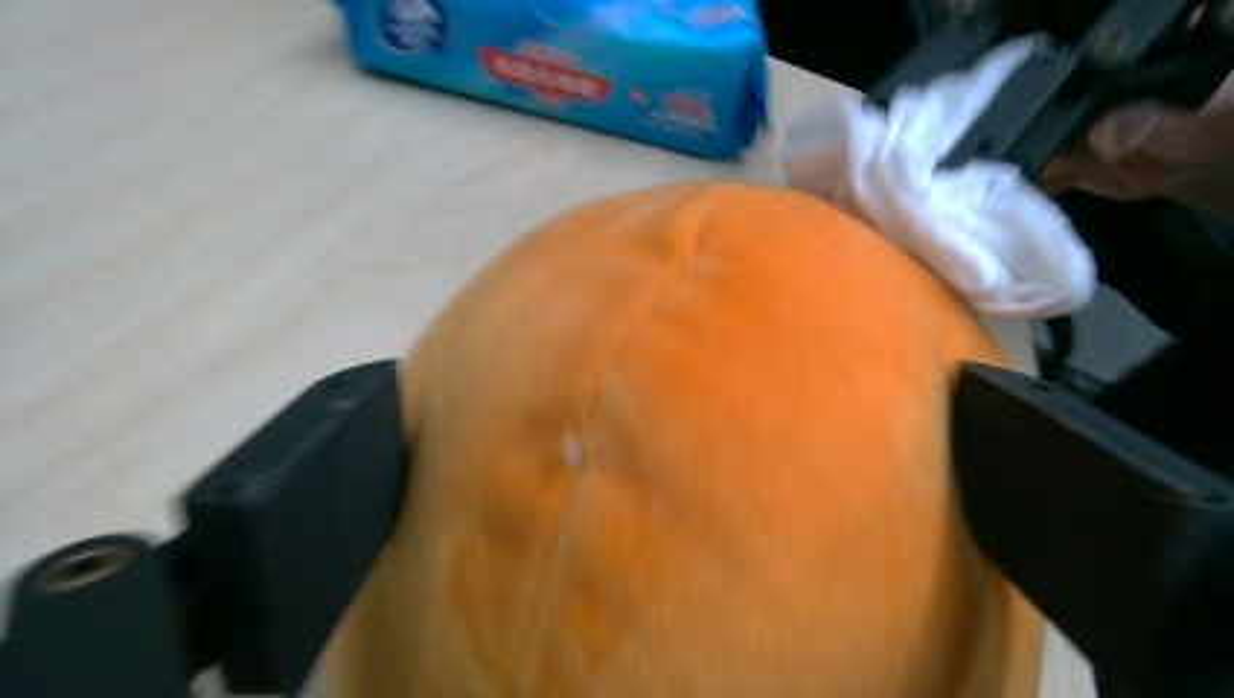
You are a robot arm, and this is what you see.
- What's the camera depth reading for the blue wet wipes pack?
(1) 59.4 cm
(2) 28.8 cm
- (2)
